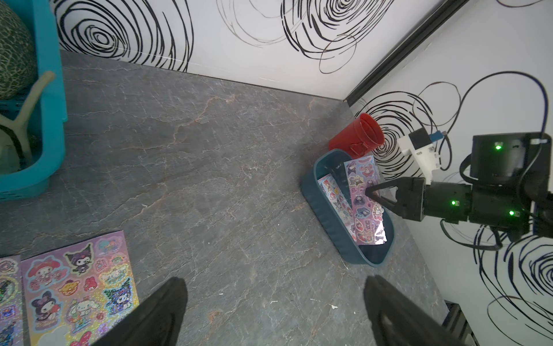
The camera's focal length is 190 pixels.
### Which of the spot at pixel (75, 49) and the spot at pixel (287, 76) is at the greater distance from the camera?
the spot at pixel (287, 76)

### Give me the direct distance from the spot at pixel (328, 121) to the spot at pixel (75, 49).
60.3 cm

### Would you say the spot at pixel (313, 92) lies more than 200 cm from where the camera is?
no

